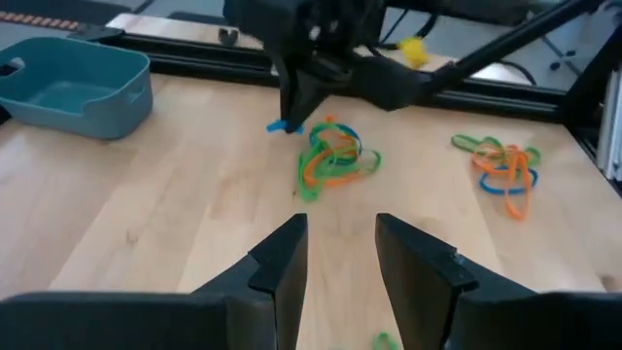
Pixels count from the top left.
left/right + up/down from the gripper axis to the corner teal basket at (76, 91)
Answer:
12.3 inches to the left; 0.9 inches up.
how far ahead along the gripper direction is the corner teal basket
Answer:
12.3 inches.
